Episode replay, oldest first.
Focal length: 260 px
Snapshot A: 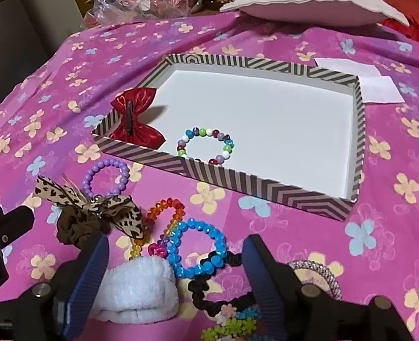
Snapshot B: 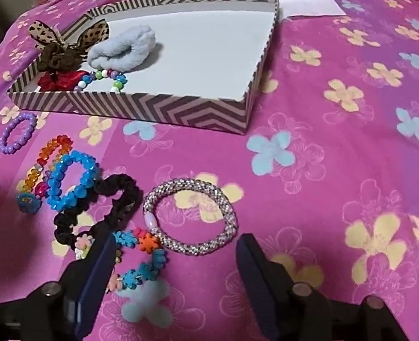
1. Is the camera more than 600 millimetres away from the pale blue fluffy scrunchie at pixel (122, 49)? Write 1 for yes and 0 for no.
0
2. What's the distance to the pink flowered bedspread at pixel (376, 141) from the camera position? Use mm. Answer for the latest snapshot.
177 millimetres.
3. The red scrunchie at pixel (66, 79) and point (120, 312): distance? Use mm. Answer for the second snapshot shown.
271 millimetres.
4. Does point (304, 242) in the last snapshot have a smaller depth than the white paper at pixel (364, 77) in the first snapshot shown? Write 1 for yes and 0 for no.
1
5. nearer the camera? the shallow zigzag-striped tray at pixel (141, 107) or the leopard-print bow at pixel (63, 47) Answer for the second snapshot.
The shallow zigzag-striped tray.
